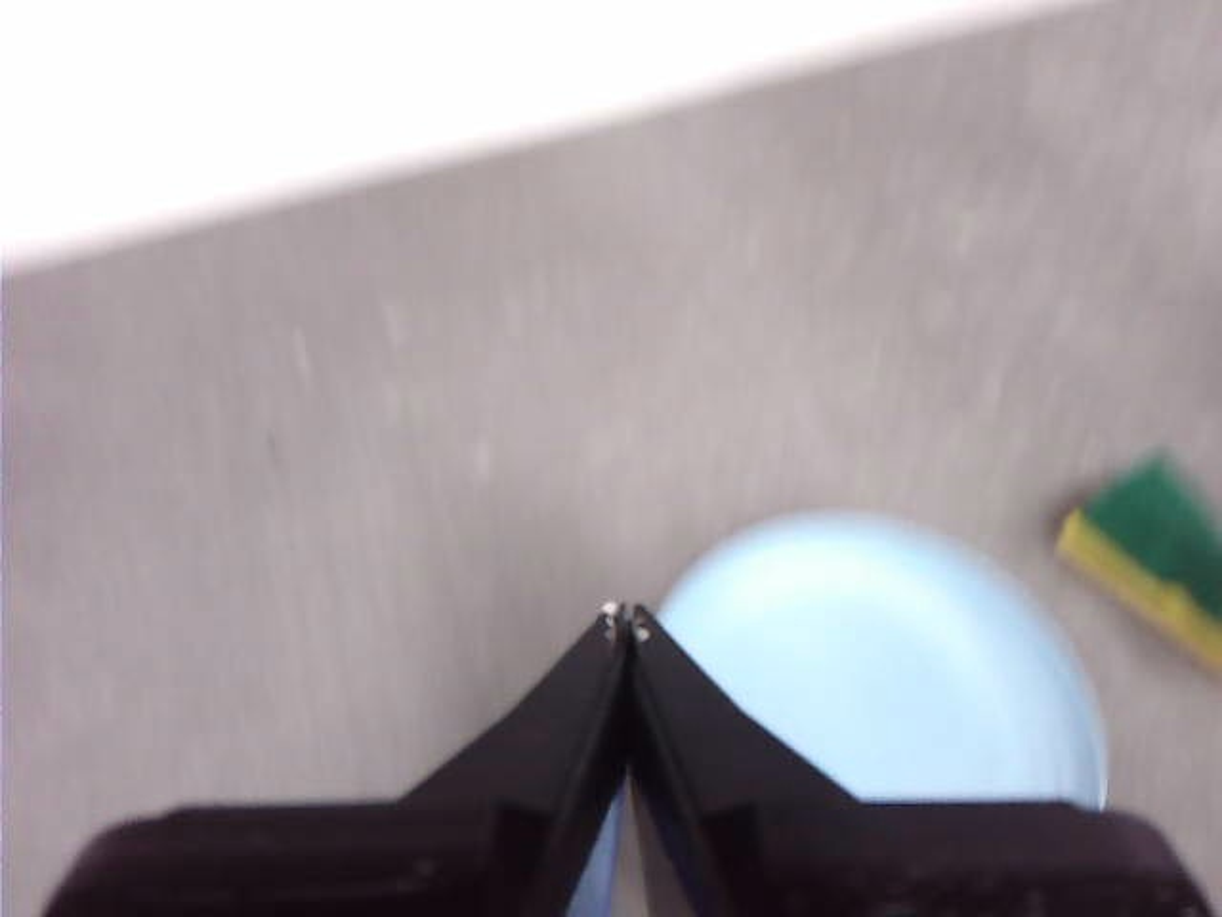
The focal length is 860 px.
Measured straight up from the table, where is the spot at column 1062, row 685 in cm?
Measured up from the table, the spot at column 1062, row 685 is at 2.1 centimeters.
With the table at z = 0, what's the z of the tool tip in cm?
To bring its tips level with the table, the hand must descend 28.5 centimeters.
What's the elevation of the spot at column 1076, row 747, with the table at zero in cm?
The spot at column 1076, row 747 is 1.7 centimeters above the table.
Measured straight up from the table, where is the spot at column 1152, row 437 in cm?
Measured up from the table, the spot at column 1152, row 437 is at 0.0 centimeters.
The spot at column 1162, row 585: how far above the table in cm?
The spot at column 1162, row 585 is 1.6 centimeters above the table.
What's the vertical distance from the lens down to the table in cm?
The camera is 40.3 centimeters above the table.
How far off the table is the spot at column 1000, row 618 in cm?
The spot at column 1000, row 618 is 1.9 centimeters above the table.
